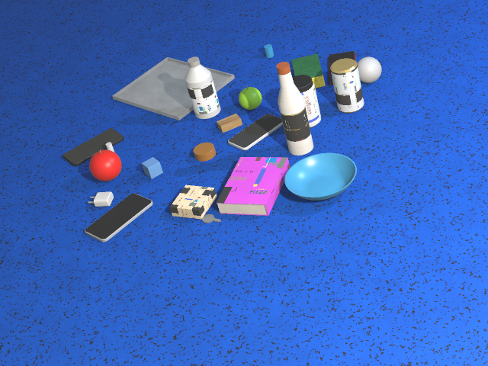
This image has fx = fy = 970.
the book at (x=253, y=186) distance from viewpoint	2.20 m
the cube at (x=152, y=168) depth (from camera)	2.35 m
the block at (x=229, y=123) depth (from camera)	2.46 m
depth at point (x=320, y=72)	2.52 m
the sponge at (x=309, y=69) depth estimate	2.55 m
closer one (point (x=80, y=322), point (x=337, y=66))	Point (x=80, y=322)
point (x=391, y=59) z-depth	2.57 m
